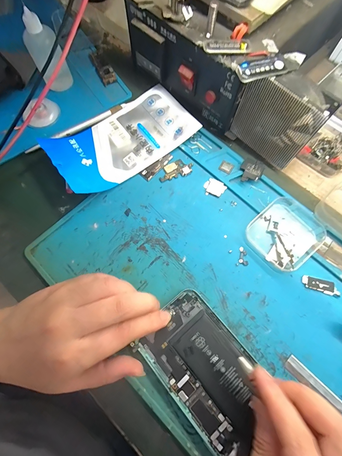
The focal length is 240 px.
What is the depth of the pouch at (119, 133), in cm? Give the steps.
Edge pixels: (58, 172), (189, 112)
Actual span ≈ 16.7 cm
Span in the image = sqrt((189 - 58)^2 + (172 - 112)^2) = 144 px
Distance from the camera = focal length * actual span / span in the image = 240 * 16.7 / 144 = 27.8 cm
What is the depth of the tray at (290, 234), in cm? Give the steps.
Edge pixels: (262, 210), (309, 257)
Actual span ≈ 6.9 cm
Span in the image = sqrt((309 - 262)^2 + (257 - 210)^2) = 66 px
Distance from the camera = focal length * actual span / span in the image = 240 * 6.9 / 66 = 25.1 cm
